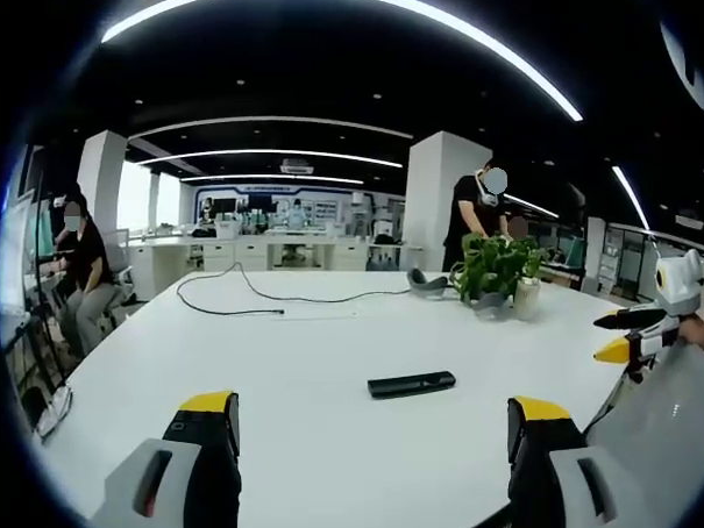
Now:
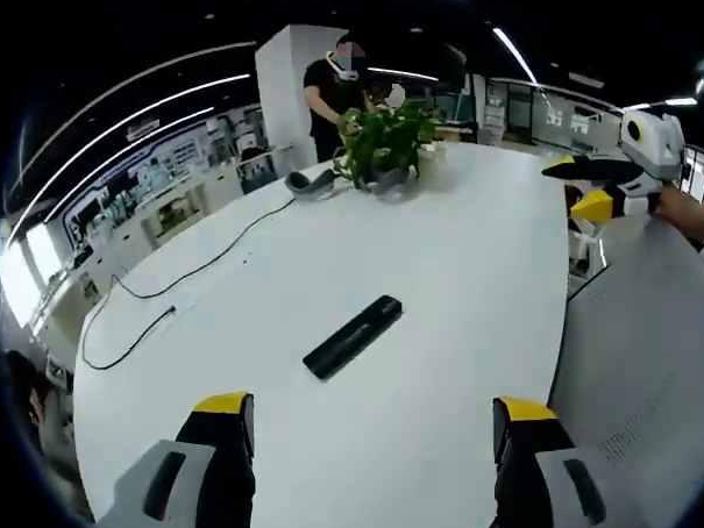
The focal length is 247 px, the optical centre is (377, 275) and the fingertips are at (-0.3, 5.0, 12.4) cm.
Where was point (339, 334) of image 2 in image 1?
[402, 379]
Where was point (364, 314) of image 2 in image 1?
[426, 376]
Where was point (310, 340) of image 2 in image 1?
[378, 372]
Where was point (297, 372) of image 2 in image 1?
[357, 388]
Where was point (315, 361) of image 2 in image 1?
[377, 385]
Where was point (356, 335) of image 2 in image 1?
[415, 385]
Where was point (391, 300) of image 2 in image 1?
[449, 376]
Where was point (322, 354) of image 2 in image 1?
[384, 384]
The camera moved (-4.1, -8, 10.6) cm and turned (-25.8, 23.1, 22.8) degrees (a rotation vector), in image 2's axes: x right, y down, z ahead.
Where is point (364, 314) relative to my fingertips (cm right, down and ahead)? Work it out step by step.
In image 1: (426, 376)
Lens distortion: too large to triangulate
Depth: about 32.9 cm
Right of the camera = (x - centre x) * depth / focal length = (364 - 377) * 32.9 / 247 = -1.7 cm
Down from the camera = (y - centre y) * depth / focal length = (314 - 275) * 32.9 / 247 = 5.2 cm
Offset = (right, down, depth) - fingertips = (-1.7, 5.2, 32.9) - (-0.3, 5.0, 12.4) = (-1.4, 0.2, 20.5) cm
Would the fingertips close on that exact spot? no
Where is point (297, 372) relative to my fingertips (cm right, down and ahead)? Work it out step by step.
In image 1: (357, 388)
Lens distortion: small
Corrected for the turn = (357, 388) rotated by (25.8, -23.1, -22.8) degrees = (282, 294)
Disparity in y = 294 - 372 = -78 px
Pixels from centre = 294 - 275 = 19 px
Depth = (focal length * move down - pixels from centre * move ahead) / disparity = (247 * (-8) - 19 * 10.6) / (-78) = (-1976 - 201.4) / (-78) = -2177.4 / (-78) = 27.9 cm
Right of the camera: about -10.0 cm
Down from the camera: about 12.1 cm
Offset = (right, down, depth) - fingertips = (-10.0, 12.1, 27.9) - (-0.3, 5.0, 12.4) = (-9.7, 7.1, 15.5) cm
Would the fingertips close on that exact spot? no
